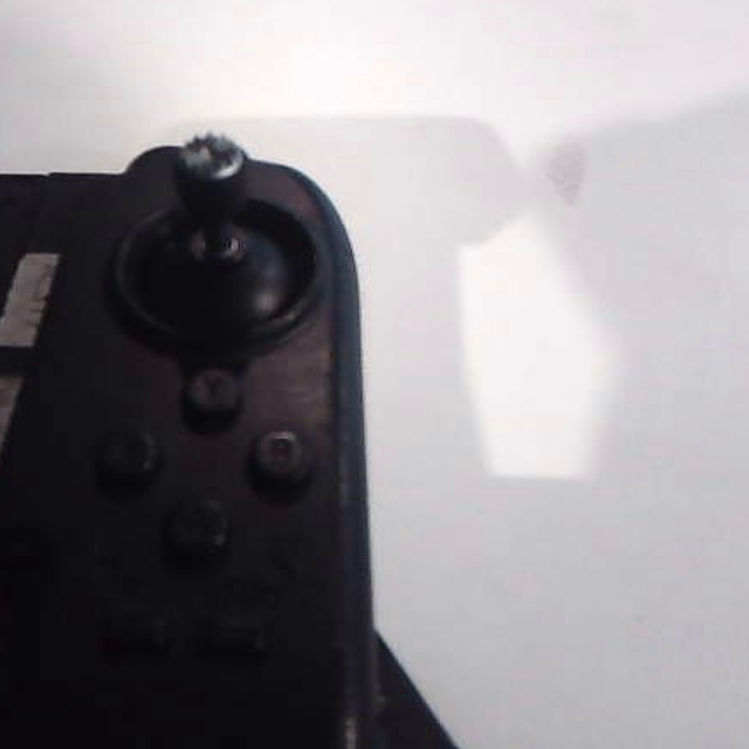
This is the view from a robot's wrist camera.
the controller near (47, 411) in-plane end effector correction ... 0.018 m left and 0.024 m up
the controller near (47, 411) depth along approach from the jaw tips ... 0.013 m
